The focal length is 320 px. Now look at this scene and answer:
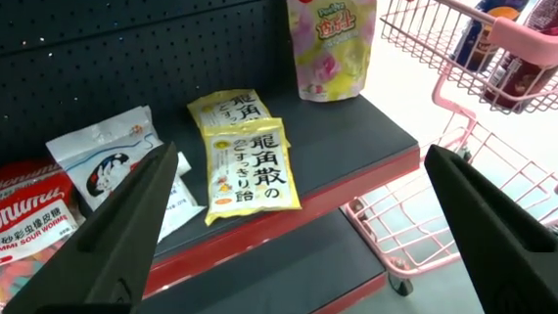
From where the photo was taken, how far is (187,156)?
1.697ft

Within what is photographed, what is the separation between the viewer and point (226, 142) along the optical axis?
0.516 m

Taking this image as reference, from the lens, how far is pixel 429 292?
2.846 feet

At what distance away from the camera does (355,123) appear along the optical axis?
0.584m

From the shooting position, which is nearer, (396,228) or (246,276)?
(246,276)

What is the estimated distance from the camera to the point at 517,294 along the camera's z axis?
77 millimetres

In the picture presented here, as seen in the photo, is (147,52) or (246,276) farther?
(246,276)

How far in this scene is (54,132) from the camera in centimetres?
52.5

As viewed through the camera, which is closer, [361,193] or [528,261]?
[528,261]

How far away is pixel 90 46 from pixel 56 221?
0.259 metres

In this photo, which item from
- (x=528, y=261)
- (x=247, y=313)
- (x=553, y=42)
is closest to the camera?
(x=528, y=261)

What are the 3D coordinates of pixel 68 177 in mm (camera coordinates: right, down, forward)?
(-290, 29, 438)

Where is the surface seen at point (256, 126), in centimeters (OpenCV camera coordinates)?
(-3.8, -5.1, 54.7)

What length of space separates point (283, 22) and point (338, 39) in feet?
0.350

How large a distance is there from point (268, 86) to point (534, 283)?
0.618 metres

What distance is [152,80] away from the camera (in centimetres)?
55.3

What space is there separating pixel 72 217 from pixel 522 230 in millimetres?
460

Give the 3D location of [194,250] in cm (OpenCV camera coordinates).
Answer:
(-11.1, 12.3, 41.5)

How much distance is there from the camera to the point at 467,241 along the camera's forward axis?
10.0cm

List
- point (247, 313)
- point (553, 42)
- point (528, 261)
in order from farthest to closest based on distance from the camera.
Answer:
point (247, 313)
point (553, 42)
point (528, 261)

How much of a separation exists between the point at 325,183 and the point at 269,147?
0.339 ft

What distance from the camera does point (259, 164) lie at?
1.566 feet
